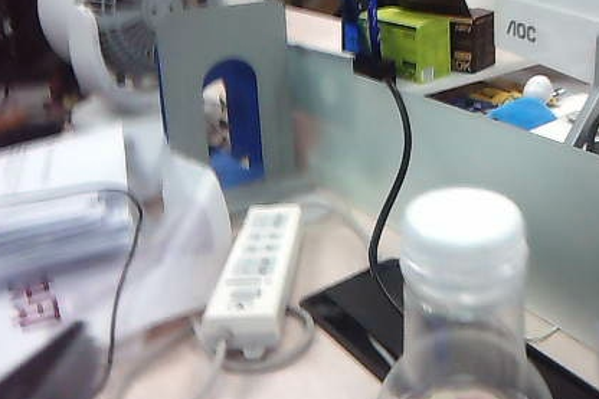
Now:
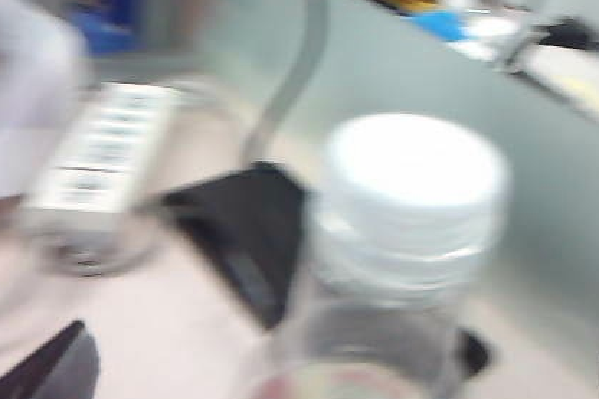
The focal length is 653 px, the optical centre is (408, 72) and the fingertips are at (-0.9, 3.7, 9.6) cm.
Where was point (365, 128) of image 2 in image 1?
[427, 201]
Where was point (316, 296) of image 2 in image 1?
[421, 332]
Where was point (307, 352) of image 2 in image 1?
[424, 383]
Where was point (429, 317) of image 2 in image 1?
[499, 331]
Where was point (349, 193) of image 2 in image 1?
[415, 240]
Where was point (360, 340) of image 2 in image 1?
[463, 369]
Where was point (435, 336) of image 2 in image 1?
[509, 348]
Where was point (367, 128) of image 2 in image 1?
[429, 200]
